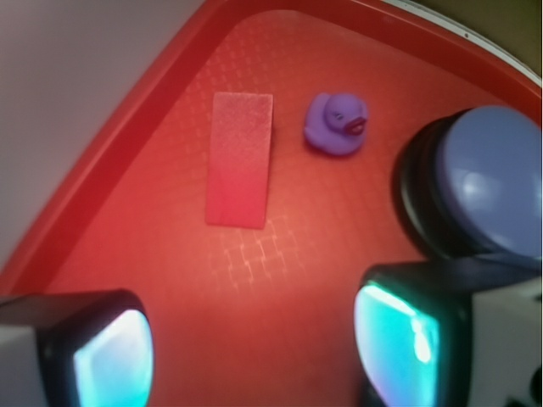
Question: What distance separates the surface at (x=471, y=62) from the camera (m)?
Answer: 0.160 metres

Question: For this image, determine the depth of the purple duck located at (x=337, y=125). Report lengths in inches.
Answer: 5.4 inches

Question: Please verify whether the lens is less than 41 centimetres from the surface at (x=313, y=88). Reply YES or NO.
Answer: YES

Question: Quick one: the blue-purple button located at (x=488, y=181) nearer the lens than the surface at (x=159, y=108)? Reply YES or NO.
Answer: YES

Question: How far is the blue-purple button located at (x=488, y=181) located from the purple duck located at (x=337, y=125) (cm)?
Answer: 7.1 centimetres

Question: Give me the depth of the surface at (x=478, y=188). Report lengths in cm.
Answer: 11.3 centimetres

